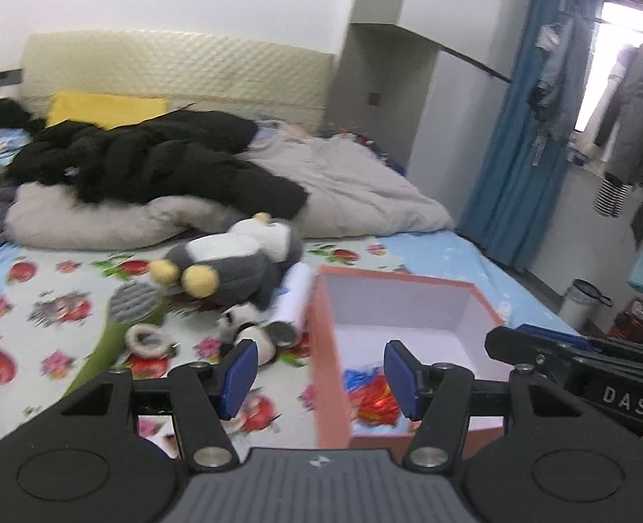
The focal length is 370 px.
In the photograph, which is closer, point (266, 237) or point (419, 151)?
point (266, 237)

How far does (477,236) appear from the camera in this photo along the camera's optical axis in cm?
266.2

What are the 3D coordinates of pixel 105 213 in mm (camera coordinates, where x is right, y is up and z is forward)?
(-496, 111, 734)

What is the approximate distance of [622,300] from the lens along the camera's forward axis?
68.08 inches

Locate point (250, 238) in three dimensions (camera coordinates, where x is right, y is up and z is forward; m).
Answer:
(-0.135, 0.043, 0.684)

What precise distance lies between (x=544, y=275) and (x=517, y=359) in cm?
260.1

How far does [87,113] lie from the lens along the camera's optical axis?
4.628 feet

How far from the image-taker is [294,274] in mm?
704

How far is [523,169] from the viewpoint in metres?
2.16

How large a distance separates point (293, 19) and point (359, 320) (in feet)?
6.46

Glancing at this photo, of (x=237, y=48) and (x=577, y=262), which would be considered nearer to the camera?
(x=237, y=48)

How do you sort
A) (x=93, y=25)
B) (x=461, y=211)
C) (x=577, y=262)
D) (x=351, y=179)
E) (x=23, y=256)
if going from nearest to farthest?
1. (x=23, y=256)
2. (x=351, y=179)
3. (x=93, y=25)
4. (x=577, y=262)
5. (x=461, y=211)

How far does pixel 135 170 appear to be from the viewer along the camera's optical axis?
76.8 cm

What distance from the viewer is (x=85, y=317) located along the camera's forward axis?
0.53 meters

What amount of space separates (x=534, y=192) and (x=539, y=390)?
8.398 ft

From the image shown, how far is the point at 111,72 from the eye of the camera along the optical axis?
1509 mm

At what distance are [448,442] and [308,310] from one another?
0.59 meters

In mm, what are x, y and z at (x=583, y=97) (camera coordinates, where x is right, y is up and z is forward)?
(1225, 767, 1260)

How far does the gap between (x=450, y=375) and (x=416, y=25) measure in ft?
6.82

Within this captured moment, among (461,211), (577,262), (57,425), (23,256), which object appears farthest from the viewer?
(461,211)

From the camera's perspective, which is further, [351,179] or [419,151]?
[419,151]

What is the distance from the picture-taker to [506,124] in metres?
2.27

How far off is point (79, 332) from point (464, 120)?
2.40 metres
